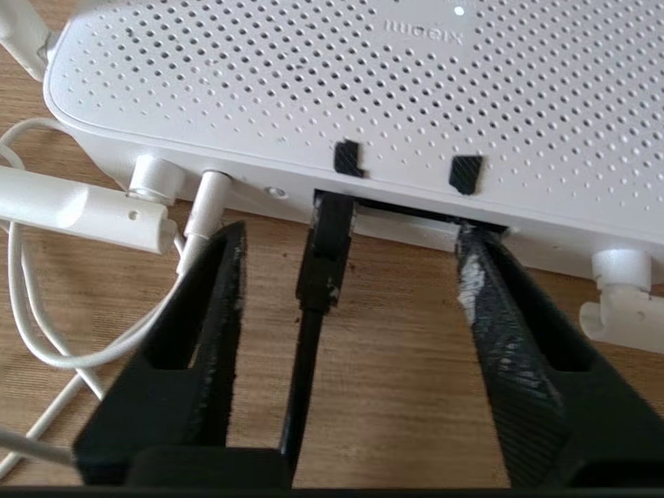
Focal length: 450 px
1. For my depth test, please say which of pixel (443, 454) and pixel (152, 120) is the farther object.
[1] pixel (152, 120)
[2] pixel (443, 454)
2
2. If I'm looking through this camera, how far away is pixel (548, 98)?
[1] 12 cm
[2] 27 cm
1
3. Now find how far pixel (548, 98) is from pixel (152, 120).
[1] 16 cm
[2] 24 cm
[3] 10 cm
3
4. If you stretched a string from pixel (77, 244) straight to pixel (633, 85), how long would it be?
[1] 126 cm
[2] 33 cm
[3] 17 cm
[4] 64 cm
3
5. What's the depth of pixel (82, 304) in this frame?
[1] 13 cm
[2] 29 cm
1
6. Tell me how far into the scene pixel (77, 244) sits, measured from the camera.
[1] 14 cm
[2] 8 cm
1
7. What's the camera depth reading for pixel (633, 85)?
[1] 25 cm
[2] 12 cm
2
